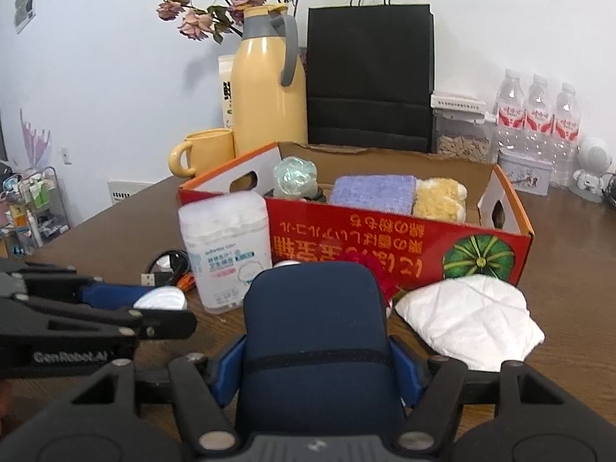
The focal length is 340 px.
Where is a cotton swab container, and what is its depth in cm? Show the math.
Pixel: (226, 243)
Opposite edges: (190, 262), (269, 241)
Size in the image = √((269 - 190)² + (262 - 241)²) = 82 px
Real size ≈ 6.2 cm
Depth = focal length · real size / size in the image = 340 · 6.2 / 82 = 25.7 cm
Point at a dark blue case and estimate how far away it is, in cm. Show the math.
Pixel: (317, 334)
Opposite edges: (244, 351), (390, 347)
Size in the image = √((390 - 244)² + (351 - 347)²) = 146 px
Real size ≈ 5.2 cm
Depth = focal length · real size / size in the image = 340 · 5.2 / 146 = 12.1 cm
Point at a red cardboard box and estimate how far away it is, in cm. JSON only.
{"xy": [408, 243], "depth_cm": 26.1}
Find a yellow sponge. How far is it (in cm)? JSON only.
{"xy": [440, 202], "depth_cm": 32.3}
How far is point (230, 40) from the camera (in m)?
0.737
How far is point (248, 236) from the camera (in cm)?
24.4
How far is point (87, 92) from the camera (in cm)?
100.8
